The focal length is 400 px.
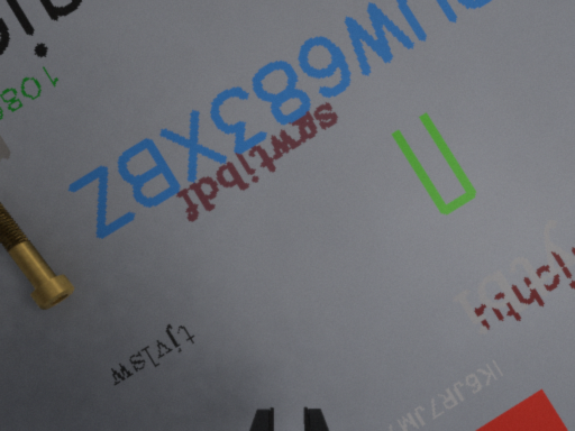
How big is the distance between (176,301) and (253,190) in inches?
1.98

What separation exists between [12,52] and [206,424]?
0.517ft

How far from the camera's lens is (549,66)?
152 mm

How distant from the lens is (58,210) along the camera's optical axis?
15.1cm

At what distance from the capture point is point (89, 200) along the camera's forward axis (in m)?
0.15

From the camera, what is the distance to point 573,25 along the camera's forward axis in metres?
0.15

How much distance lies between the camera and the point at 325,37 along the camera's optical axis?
15.3 cm

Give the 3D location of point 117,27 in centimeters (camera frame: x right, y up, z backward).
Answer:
(-6.4, 7.1, -15.3)

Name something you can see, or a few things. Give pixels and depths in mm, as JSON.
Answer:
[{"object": "bolt", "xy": [33, 264], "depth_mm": 141}]

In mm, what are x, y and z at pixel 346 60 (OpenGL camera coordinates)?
(22, 59, -152)

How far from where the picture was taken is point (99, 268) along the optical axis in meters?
0.15

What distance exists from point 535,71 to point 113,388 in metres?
0.20

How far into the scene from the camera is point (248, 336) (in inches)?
5.89

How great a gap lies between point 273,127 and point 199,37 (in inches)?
1.74

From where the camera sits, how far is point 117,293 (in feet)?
0.49
